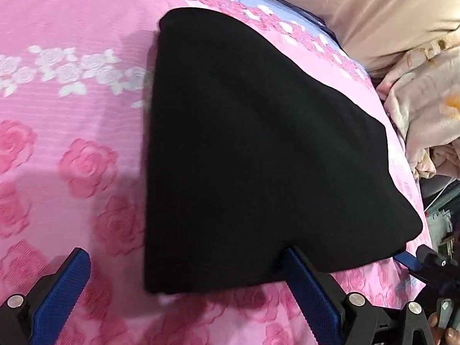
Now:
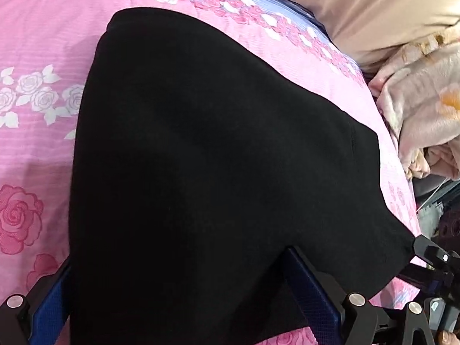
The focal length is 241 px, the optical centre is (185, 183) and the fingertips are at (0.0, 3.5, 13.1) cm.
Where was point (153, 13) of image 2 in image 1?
[200, 12]
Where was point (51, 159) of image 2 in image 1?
[121, 121]
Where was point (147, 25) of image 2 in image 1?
[198, 23]
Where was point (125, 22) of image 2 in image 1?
[179, 19]
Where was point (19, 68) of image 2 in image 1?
[80, 49]
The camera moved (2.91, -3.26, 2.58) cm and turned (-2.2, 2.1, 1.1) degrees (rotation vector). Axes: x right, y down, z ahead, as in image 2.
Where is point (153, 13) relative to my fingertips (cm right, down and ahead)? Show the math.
In image 1: (200, 12)
Lens distortion: too large to triangulate
Estimated depth ≈ 14.3 cm
Right of the camera ≈ -2.4 cm
Down from the camera ≈ -12.5 cm
Offset = (right, down, depth) − fingertips = (-2.4, -12.5, 14.3) − (0.0, 3.5, 13.1) = (-2.4, -16.0, 1.2) cm
Between the fingers? no
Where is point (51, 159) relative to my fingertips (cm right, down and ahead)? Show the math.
In image 1: (121, 121)
Lens distortion: too large to triangulate
Estimated depth ≈ 12.5 cm
Right of the camera ≈ -7.9 cm
Down from the camera ≈ -1.4 cm
Offset = (right, down, depth) − fingertips = (-7.9, -1.4, 12.5) − (0.0, 3.5, 13.1) = (-7.9, -4.9, -0.6) cm
Between the fingers? no
